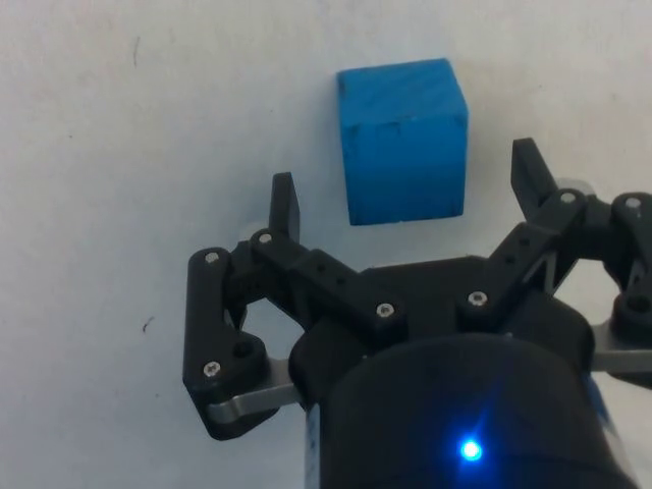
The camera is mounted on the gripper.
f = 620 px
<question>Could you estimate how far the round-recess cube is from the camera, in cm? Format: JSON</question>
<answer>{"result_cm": null}</answer>
